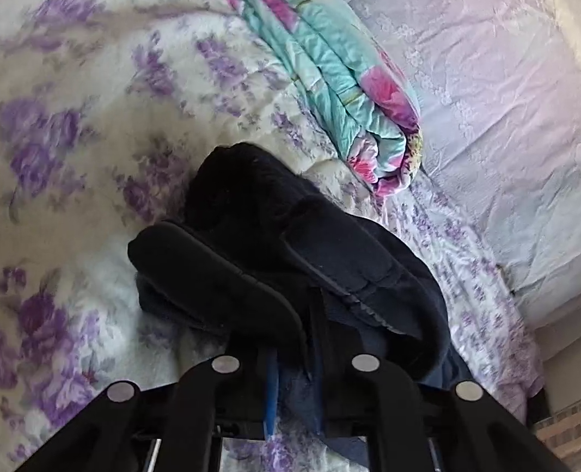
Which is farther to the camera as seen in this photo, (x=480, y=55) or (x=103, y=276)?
(x=480, y=55)

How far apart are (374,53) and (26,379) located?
21.08 inches

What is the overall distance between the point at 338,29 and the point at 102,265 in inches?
15.69

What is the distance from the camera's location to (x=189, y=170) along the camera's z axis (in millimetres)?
169

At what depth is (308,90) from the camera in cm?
39.7

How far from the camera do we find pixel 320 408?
0.068m

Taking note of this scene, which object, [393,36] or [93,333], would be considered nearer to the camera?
[93,333]

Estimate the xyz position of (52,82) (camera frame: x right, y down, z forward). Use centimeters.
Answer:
(-10.1, -6.3, 10.4)

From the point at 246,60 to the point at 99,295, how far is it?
28.2 centimetres

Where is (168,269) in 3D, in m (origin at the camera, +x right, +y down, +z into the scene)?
(-0.038, 0.011, 0.099)

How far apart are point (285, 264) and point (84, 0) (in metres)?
0.200

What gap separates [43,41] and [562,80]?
3.289 ft

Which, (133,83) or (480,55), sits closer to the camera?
(133,83)

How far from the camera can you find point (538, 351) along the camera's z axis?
0.877 meters

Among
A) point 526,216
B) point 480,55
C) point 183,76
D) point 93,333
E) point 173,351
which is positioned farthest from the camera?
point 526,216

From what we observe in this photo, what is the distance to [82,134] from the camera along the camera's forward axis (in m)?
0.117

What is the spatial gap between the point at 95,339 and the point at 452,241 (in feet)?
2.673

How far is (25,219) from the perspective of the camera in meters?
0.085

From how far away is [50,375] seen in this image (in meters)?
0.073

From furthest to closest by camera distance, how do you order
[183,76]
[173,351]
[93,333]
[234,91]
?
[234,91], [183,76], [173,351], [93,333]

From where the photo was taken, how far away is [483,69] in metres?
0.639

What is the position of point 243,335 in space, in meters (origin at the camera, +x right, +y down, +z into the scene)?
(-0.014, 0.029, 0.095)

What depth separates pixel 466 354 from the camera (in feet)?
2.030
